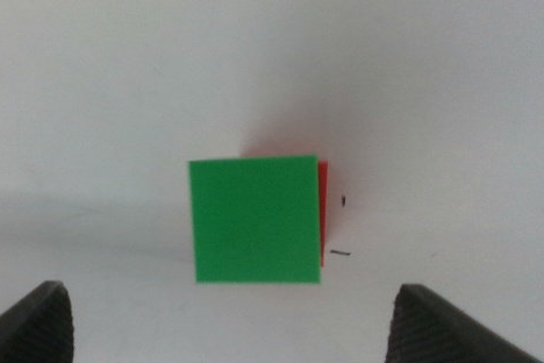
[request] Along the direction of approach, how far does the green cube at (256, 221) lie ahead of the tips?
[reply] Around 10.1cm
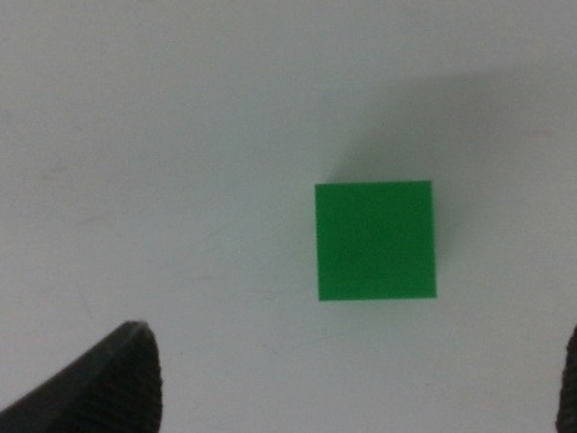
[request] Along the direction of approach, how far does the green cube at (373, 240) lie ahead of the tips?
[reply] Around 14.3cm
